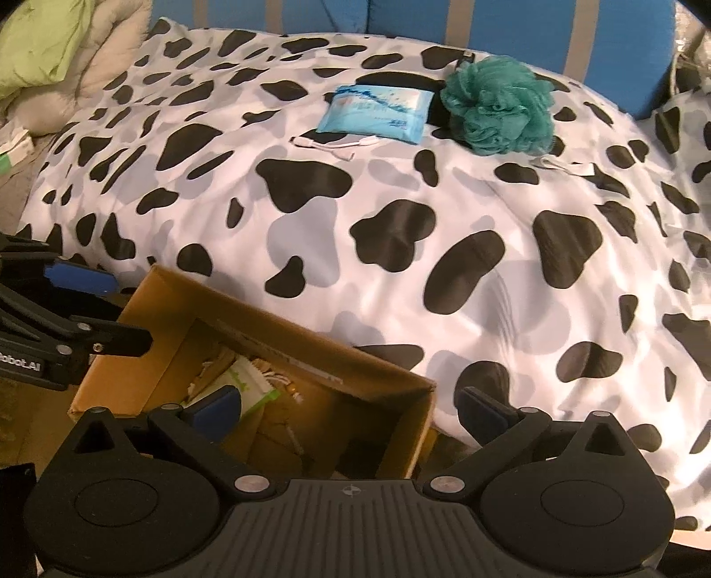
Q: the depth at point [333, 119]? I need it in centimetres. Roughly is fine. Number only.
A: 35
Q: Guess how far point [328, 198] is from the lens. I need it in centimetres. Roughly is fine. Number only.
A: 30
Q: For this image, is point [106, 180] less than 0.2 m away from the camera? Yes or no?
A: no
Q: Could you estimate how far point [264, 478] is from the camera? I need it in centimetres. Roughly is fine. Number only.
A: 6
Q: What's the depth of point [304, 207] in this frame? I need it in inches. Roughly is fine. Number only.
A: 12
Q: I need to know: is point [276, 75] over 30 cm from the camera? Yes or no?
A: yes
